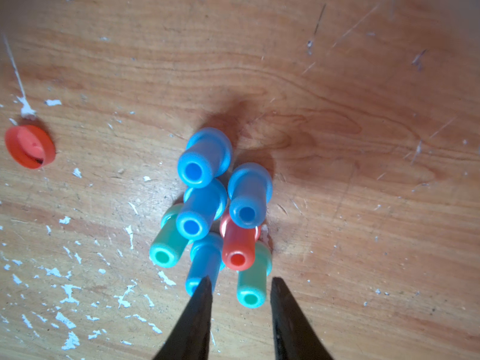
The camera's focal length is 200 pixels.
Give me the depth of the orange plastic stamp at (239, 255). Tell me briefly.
Roughly 109 millimetres from the viewpoint.

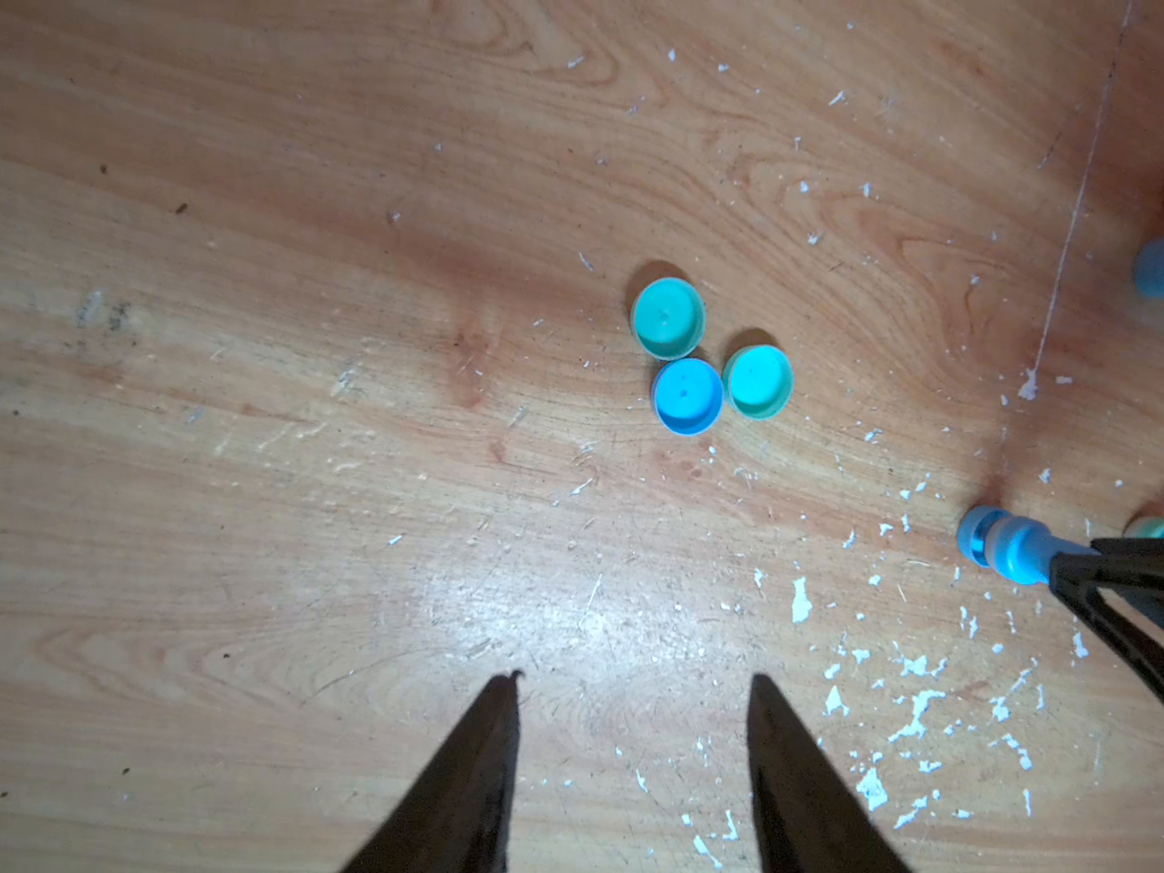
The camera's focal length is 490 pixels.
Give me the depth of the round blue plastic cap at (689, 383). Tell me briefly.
Roughly 183 millimetres from the viewpoint.

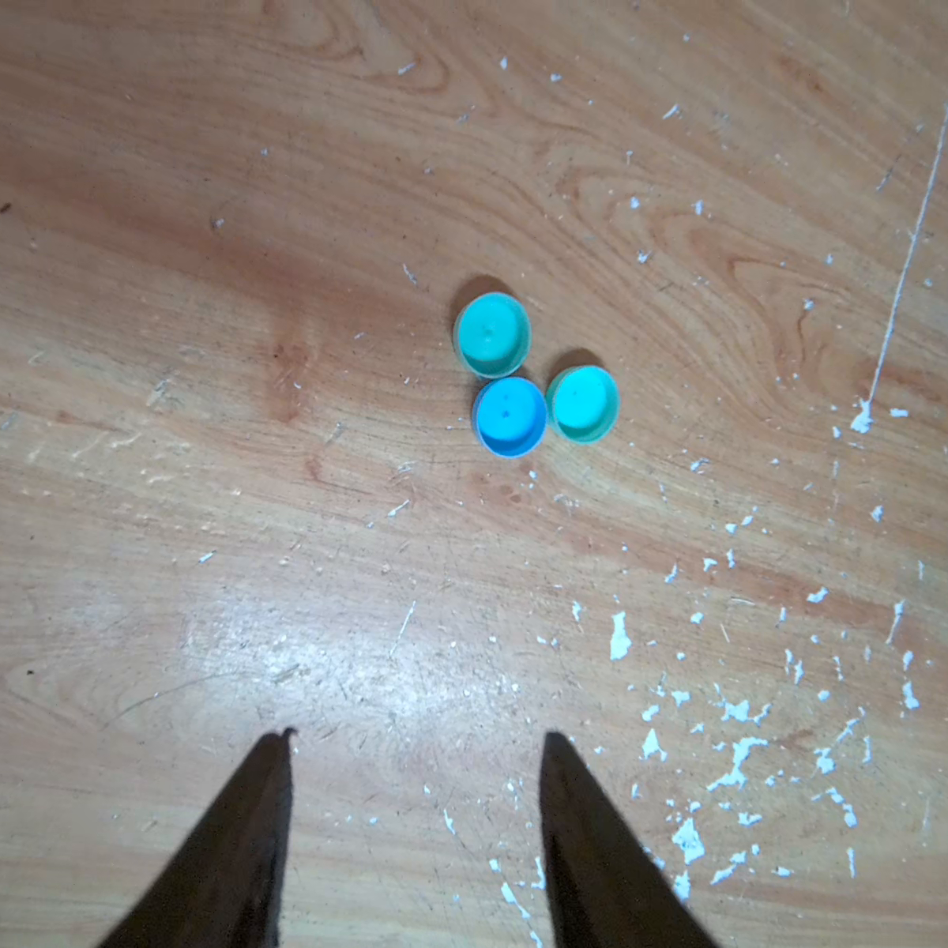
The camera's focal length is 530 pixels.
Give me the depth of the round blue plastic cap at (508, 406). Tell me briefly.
Roughly 191 millimetres from the viewpoint.

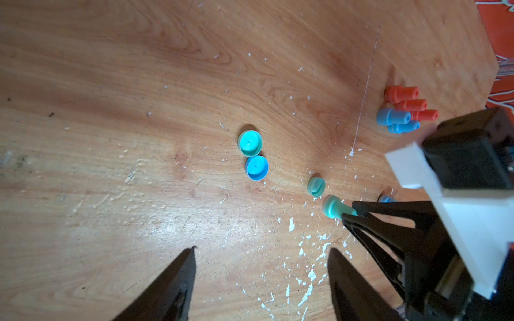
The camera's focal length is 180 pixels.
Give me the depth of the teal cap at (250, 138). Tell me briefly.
Roughly 191 millimetres from the viewpoint.

